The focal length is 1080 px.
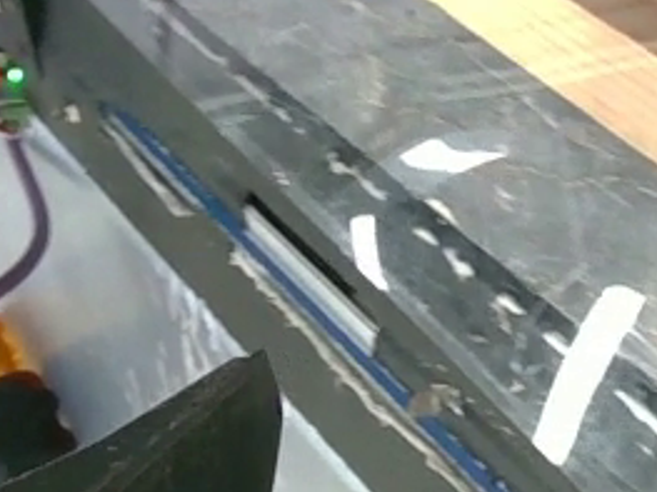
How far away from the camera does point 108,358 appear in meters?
0.602

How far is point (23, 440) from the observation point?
81.5cm

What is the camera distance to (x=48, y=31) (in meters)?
0.442

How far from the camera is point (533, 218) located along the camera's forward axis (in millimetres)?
201

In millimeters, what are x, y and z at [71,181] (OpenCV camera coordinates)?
(-110, -29, 510)

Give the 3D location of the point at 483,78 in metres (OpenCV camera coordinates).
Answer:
(0.029, -0.031, 0.198)

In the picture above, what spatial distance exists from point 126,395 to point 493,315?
404 millimetres

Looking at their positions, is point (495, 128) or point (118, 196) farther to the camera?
point (118, 196)

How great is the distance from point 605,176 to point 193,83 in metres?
0.181

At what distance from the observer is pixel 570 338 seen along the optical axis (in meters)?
0.205

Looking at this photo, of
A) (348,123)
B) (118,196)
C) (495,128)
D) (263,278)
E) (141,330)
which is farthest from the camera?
(141,330)

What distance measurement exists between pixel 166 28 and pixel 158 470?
0.245 metres

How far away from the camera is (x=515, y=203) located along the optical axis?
0.667 feet

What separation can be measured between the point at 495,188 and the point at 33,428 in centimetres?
67.2

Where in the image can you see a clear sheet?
(563,253)

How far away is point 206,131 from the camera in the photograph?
338 millimetres

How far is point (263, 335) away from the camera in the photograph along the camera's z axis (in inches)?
14.02
